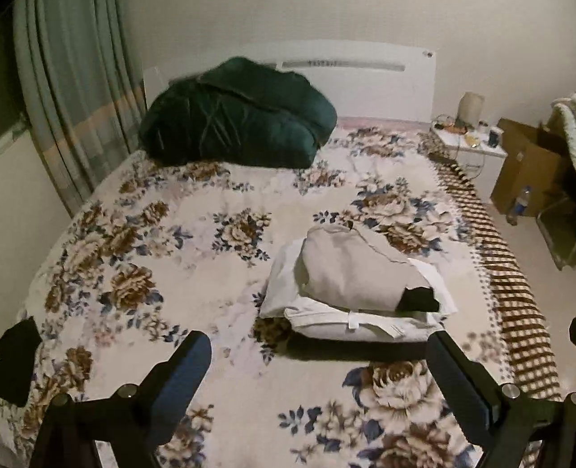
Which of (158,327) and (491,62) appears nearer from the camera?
(158,327)

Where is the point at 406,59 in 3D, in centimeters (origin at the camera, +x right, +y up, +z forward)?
(63.0, 100.0, 121.4)

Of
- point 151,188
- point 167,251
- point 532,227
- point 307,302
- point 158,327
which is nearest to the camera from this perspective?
point 307,302

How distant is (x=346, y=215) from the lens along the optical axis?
0.829m

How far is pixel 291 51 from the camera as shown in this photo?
50.57 inches

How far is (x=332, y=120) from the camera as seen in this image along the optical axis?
122.7 centimetres

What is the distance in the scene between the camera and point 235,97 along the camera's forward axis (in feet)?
3.537

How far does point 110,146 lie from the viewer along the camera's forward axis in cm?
133.0

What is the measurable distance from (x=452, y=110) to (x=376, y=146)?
0.787 m

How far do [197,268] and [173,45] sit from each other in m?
1.472

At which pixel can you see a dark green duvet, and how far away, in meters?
[234, 112], 1.050 meters

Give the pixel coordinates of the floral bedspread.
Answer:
[207, 244]

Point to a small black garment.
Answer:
(17,361)

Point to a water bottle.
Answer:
[518, 205]

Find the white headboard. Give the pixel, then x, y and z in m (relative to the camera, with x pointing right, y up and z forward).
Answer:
[359,80], at (0.376, 0.873, 1.331)

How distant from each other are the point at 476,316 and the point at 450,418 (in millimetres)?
258

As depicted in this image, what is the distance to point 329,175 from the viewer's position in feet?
3.310

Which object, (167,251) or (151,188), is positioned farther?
(151,188)

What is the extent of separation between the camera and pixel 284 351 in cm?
53.1

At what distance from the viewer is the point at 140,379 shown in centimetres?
49.3

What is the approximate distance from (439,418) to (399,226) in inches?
21.67

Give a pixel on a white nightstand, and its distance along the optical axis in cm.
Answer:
(471,146), 125.7 cm

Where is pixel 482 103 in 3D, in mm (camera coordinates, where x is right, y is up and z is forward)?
(1192, 866, 1271)
